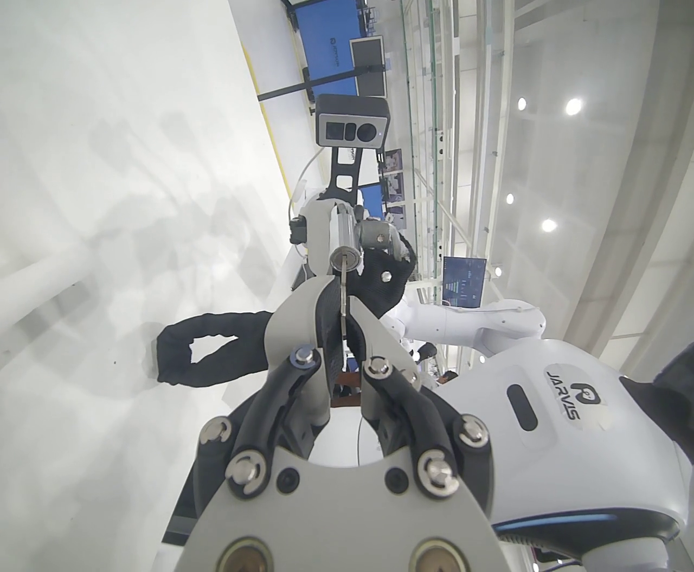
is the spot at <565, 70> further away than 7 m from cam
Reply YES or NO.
NO

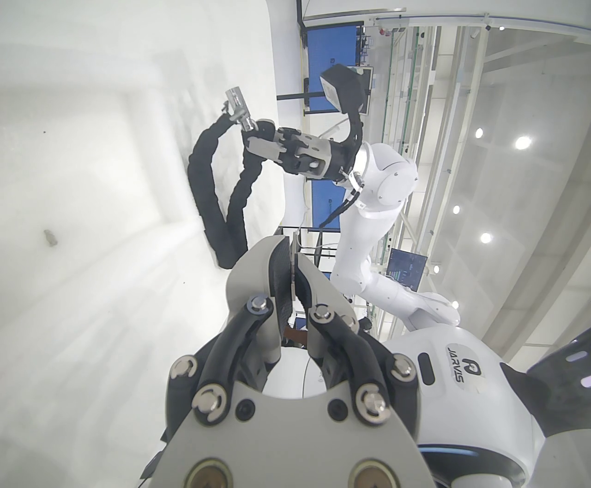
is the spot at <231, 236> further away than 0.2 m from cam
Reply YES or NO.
YES

